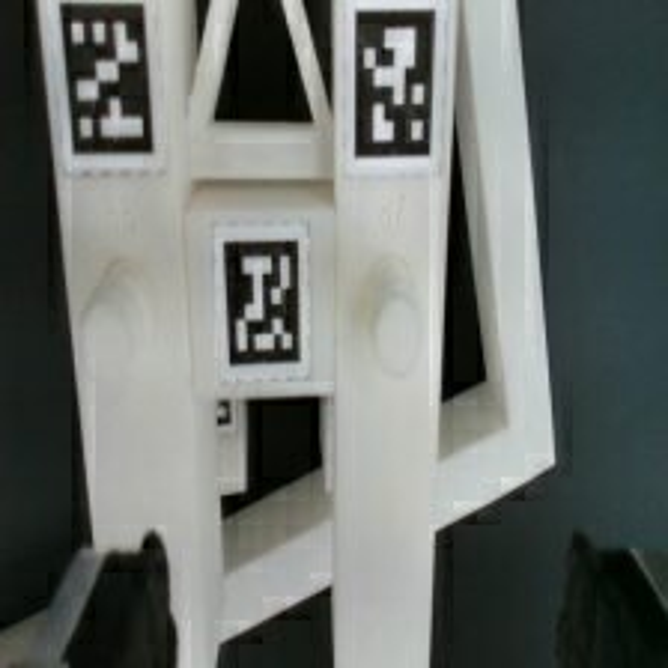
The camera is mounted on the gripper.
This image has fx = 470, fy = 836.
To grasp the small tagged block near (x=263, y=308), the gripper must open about 1.0 inches.
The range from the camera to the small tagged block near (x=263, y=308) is 5.1 inches.
